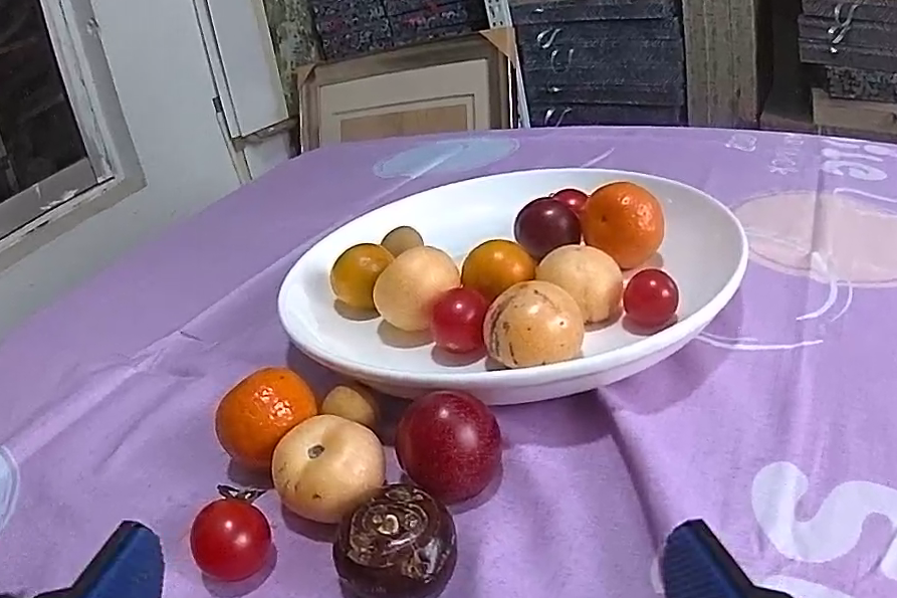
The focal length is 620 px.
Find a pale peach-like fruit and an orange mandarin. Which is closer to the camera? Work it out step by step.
Pale peach-like fruit: at (327, 466), depth ≈ 22.0 cm
Orange mandarin: at (262, 414), depth ≈ 24.7 cm
Compare the depths: 22.0 < 24.7
Answer: pale peach-like fruit
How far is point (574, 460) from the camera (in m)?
0.231
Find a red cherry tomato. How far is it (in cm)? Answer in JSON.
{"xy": [229, 542], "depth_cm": 20.4}
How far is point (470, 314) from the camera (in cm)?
28.1
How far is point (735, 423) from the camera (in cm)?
22.7
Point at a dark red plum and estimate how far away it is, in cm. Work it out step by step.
Pixel: (448, 446)
Edges: (405, 412), (495, 477)
Apparent size = √((495 - 405)² + (477 - 412)²) = 111 px
Actual size ≈ 4.1 cm
Distance from the camera = focal length × actual size / apparent size = 620 × 4.1 / 111 = 22.9 cm
